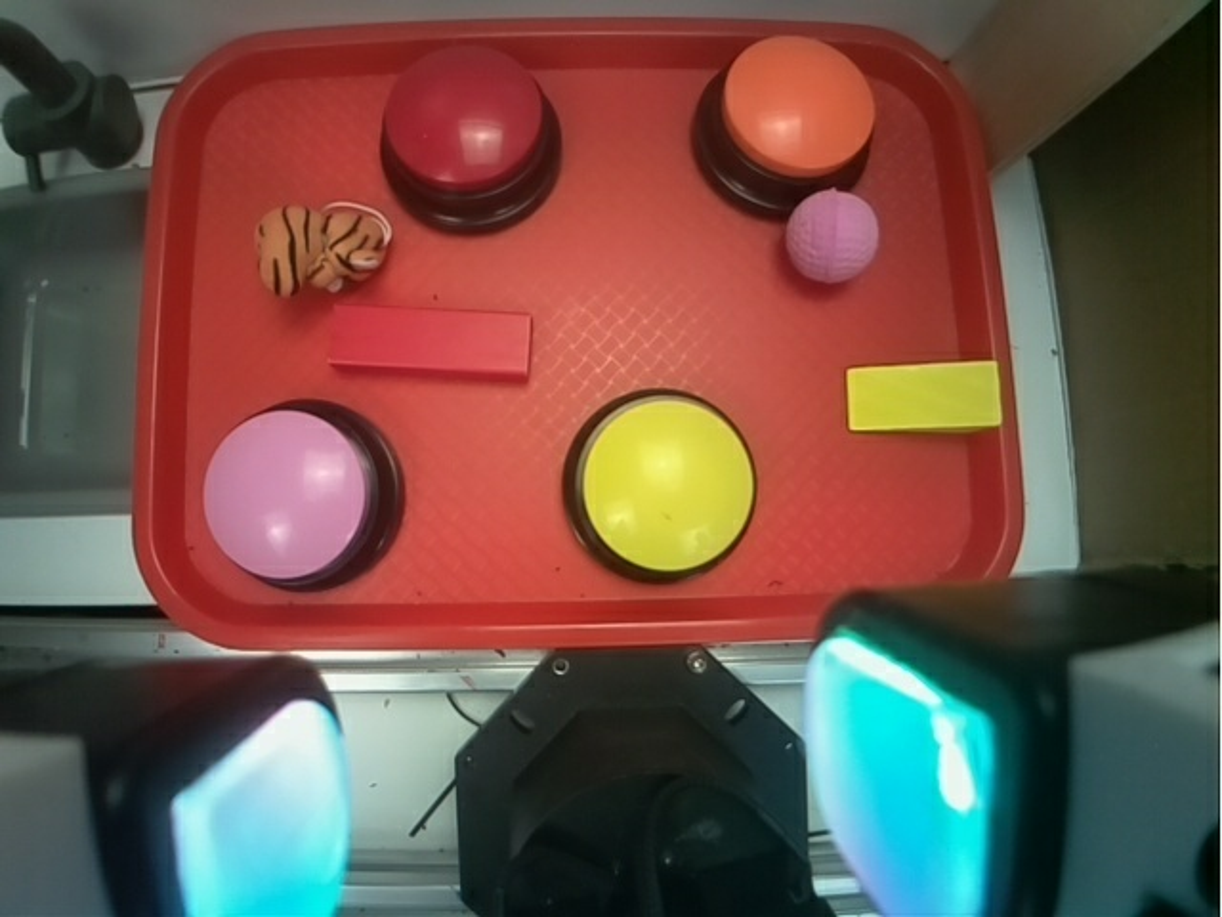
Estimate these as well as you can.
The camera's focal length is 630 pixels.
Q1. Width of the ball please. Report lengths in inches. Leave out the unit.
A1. 1.6

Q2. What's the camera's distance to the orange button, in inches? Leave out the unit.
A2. 11.0

